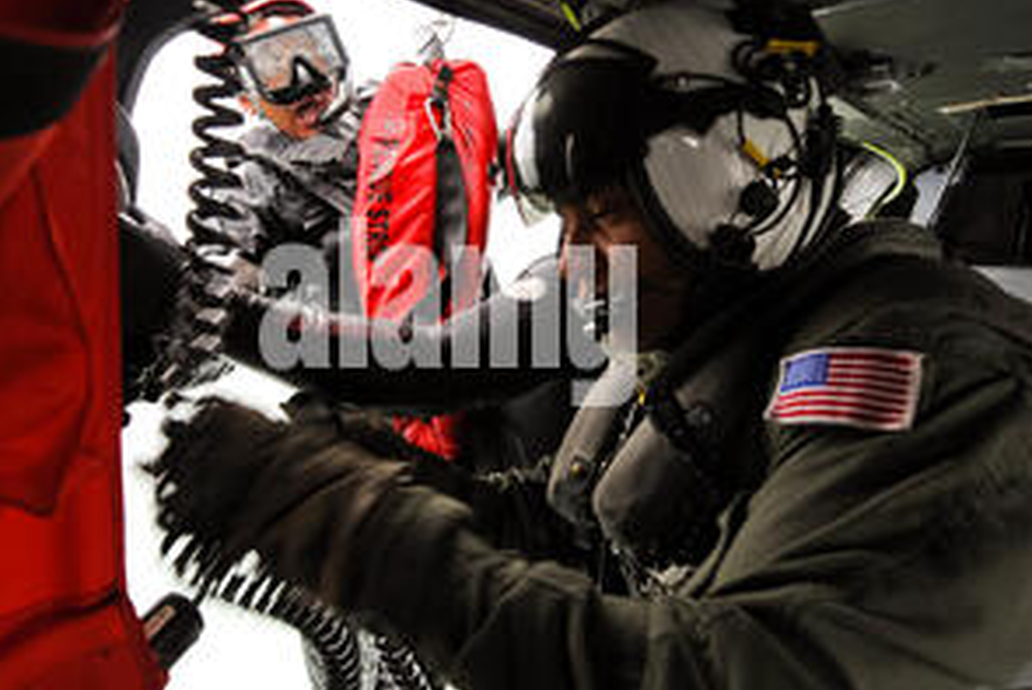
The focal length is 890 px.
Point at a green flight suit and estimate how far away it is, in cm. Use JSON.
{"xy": [813, 590], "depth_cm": 62.7}
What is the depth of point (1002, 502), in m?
0.65
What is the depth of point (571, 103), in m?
0.96
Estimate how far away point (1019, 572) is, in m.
0.65
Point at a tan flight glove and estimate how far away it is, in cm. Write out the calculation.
Position in the image: (288, 499)
Edge pixels: (152, 467), (463, 523)
Apparent size = √((463 − 152)² + (523 − 467)²) = 316 px
Actual size ≈ 25.6 cm
Distance from the camera = focal length × actual size / apparent size = 890 × 25.6 / 316 = 72.1 cm
